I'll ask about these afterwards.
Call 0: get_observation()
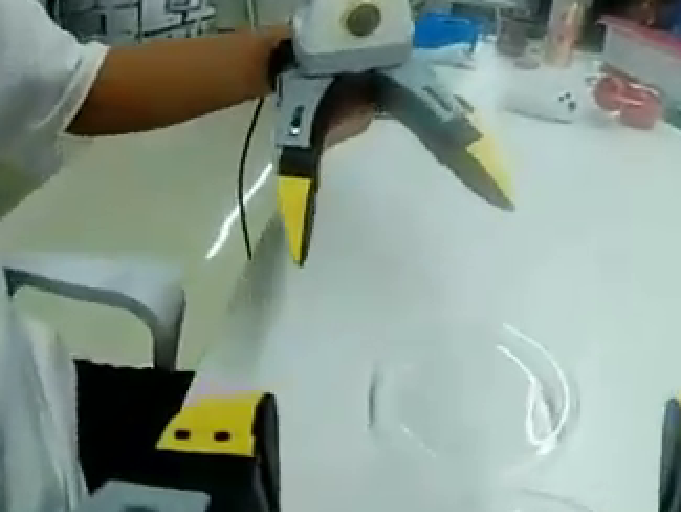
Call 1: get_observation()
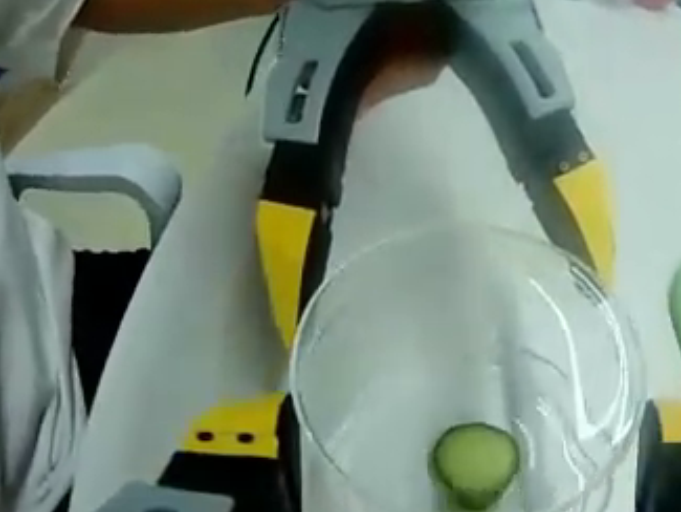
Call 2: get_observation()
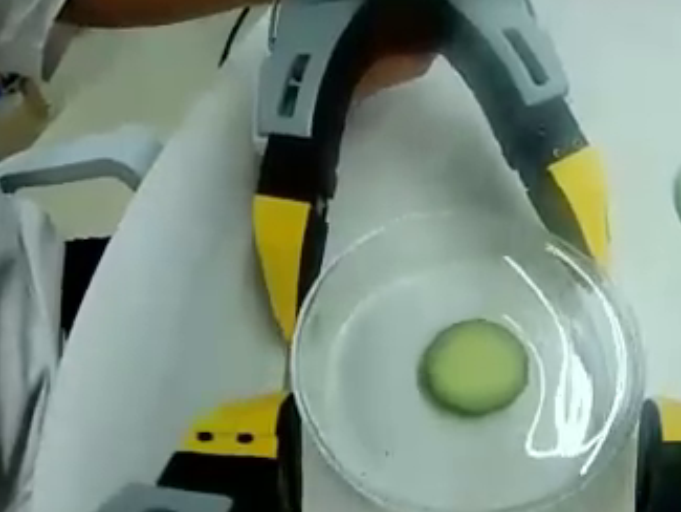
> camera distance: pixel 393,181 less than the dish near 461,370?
No.
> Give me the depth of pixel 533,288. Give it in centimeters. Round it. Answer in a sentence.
The depth is 14cm.
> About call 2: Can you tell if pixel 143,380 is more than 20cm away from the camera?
No.
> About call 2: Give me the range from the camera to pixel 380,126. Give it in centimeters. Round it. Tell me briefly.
Depth: 23cm.
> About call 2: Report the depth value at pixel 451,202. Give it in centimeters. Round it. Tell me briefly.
18cm, roughly.
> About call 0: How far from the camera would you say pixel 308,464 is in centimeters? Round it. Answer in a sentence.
That's 20cm.
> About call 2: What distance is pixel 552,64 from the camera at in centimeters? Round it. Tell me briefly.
Looks like 14cm.
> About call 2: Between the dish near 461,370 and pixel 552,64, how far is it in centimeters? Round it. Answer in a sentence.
They're about 11cm apart.
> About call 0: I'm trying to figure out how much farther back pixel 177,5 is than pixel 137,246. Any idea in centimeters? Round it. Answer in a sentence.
Pixel 177,5 sits 315cm further back.
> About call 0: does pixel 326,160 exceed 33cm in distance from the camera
Yes.
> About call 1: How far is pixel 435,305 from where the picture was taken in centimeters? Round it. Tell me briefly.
Roughly 16cm.
